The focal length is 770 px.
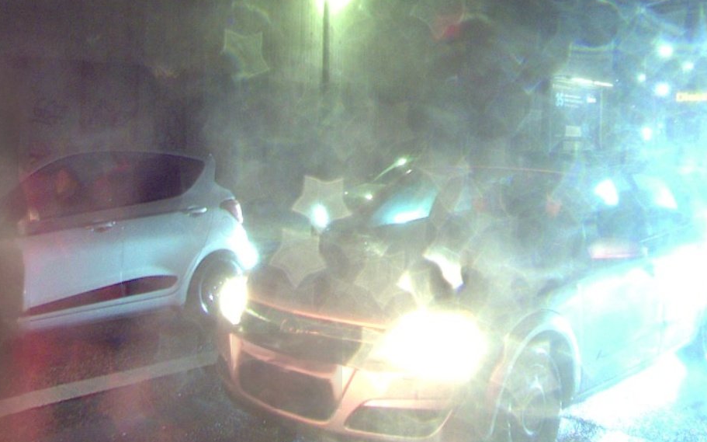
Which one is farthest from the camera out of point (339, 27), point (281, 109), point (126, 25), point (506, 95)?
point (506, 95)

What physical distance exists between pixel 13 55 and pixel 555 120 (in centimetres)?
1766

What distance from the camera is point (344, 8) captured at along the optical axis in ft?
55.4

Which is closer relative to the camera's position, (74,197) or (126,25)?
(74,197)

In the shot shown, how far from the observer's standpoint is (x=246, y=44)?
48.2ft

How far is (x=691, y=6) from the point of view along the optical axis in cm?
2314

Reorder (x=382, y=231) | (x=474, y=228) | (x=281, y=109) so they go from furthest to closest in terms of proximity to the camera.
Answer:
(x=281, y=109) > (x=474, y=228) > (x=382, y=231)

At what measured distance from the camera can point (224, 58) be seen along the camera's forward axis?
14.3 meters

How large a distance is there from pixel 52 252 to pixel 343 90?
12.4m

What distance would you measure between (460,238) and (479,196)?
38 centimetres

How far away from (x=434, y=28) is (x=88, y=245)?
15.6 m

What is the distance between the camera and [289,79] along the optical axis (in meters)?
15.7

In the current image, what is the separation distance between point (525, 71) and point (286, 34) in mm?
10065

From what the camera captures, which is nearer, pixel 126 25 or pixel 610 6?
pixel 126 25

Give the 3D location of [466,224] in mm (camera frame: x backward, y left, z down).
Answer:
(-5579, -765, 10)

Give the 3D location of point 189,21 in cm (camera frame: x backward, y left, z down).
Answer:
(-1357, 297, -349)

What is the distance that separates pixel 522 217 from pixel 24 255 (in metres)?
3.85

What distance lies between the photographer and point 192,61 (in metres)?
13.7

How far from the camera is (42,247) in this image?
510 centimetres

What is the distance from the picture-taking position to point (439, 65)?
65.4 ft

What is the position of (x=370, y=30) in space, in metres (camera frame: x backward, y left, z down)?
(-17.69, -0.39, -4.20)

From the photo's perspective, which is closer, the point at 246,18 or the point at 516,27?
the point at 246,18

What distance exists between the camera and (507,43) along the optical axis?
22.4m
